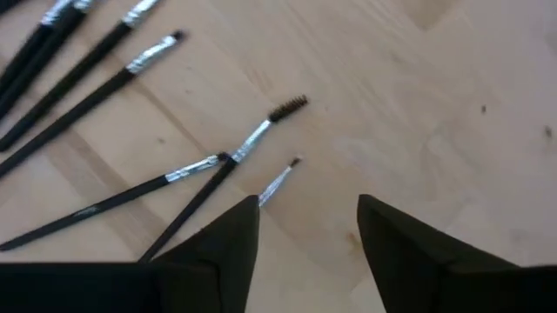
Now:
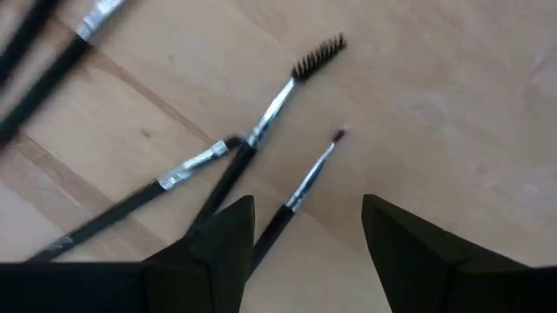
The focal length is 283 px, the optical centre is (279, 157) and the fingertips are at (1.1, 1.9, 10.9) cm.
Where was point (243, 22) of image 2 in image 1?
[240, 76]
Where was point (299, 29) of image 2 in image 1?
[278, 87]
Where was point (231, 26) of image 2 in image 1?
[231, 77]
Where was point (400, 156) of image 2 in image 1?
[335, 181]
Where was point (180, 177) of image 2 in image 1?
[181, 175]
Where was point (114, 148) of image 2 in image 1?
[136, 147]
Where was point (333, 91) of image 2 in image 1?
[295, 131]
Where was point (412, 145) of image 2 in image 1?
[344, 175]
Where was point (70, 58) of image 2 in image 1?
[118, 83]
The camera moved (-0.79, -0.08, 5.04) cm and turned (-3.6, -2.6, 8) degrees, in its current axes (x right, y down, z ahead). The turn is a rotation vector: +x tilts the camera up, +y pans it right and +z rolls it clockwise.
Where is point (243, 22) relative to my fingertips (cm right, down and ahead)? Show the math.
In image 1: (240, 76)
Lens distortion: small
Corrected for the turn = (240, 76) rotated by (3.6, 2.6, -8) degrees = (240, 62)
Parallax in y = 62 - 22 = 40 px
Pixels from centre = 62 - 157 = -95 px
Depth = (focal length · move down - pixels from centre · move ahead) / parallax = (283 · (-0.08) - (-95) · 5.04) / 40 = (-22.64 - (-478.8)) / 40 = 456.16 / 40 = 11.4 cm
Right of the camera = (x - centre x) · depth / focal length = (243 - 279) · 11.4 / 283 = -1.5 cm
Down from the camera = (y - centre y) · depth / focal length = (22 - 157) · 11.4 / 283 = -5.4 cm
From the fingertips = (right, down, depth) - fingertips = (-1.5, -5.4, 11.4) - (1.1, 1.9, 10.9) = (-2.6, -7.3, 0.5) cm
Between the fingers? no
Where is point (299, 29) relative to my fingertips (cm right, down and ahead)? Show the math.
In image 1: (278, 87)
Lens distortion: small
Corrected for the turn = (278, 87) rotated by (3.6, 2.6, -8) degrees = (280, 68)
Parallax in y = 68 - 29 = 39 px
Pixels from centre = 68 - 157 = -89 px
Depth = (focal length · move down - pixels from centre · move ahead) / parallax = (283 · (-0.08) - (-89) · 5.04) / 39 = (-22.64 - (-448.56)) / 39 = 425.92 / 39 = 10.9 cm
Right of the camera = (x - centre x) · depth / focal length = (299 - 279) · 10.9 / 283 = 0.8 cm
Down from the camera = (y - centre y) · depth / focal length = (29 - 157) · 10.9 / 283 = -4.9 cm
From the fingertips = (right, down, depth) - fingertips = (0.8, -4.9, 10.9) - (1.1, 1.9, 10.9) = (-0.3, -6.8, 0.0) cm
Between the fingers? no
